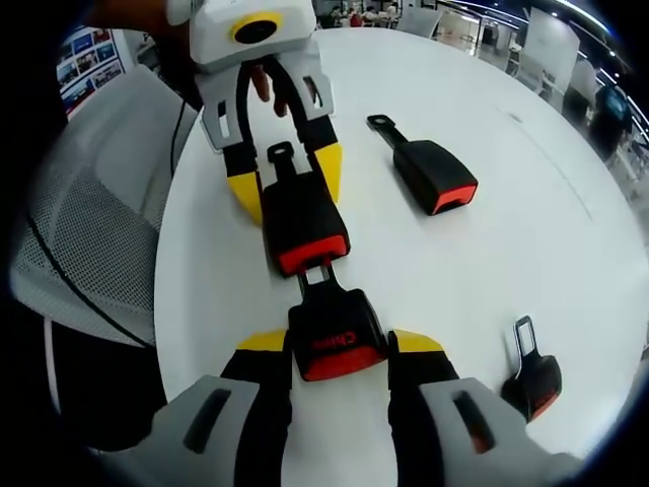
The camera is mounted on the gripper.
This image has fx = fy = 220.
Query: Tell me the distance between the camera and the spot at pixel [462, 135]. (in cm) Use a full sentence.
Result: The distance from the camera to the spot at pixel [462, 135] is 22.7 centimetres.
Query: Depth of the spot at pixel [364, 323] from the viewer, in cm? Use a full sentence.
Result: Relative to the camera, the spot at pixel [364, 323] sits at a depth of 10.6 centimetres.
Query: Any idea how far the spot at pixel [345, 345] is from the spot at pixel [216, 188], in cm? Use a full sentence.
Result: From the spot at pixel [345, 345] to the spot at pixel [216, 188] it is 20.0 centimetres.
